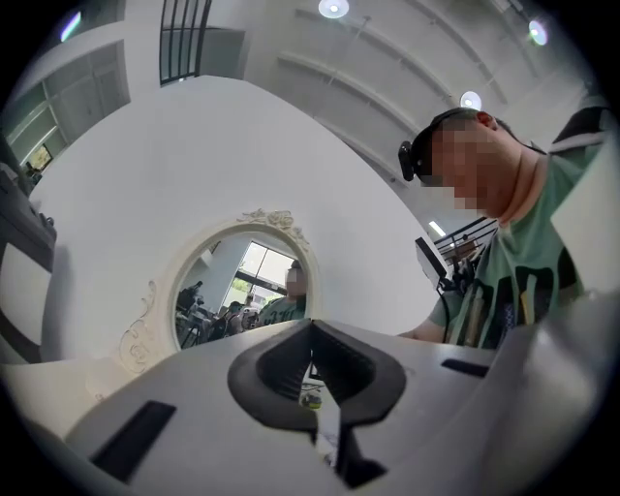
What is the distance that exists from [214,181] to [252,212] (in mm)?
244

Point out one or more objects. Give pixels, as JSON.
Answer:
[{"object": "mirror", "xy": [243, 291]}]

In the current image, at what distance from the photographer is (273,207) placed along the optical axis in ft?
1.993

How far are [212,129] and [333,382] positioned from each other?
3.952 ft

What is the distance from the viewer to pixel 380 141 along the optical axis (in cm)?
375.4

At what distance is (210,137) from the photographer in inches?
24.96

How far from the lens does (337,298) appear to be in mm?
570

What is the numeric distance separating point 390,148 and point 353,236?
501.1 centimetres

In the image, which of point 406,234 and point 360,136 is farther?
point 360,136

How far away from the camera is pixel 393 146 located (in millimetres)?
3752

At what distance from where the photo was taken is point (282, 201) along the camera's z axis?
644 mm

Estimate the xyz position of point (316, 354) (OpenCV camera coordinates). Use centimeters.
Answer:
(0.5, 7.9, 9.6)

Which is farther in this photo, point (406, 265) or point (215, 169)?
point (406, 265)

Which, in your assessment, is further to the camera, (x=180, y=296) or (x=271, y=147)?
(x=271, y=147)

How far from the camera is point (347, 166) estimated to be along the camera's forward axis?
1.074m

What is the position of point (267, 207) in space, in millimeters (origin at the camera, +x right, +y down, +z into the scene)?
(-179, -175, 596)

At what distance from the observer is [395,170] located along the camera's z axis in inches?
171.23

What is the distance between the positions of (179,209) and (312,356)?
637 mm
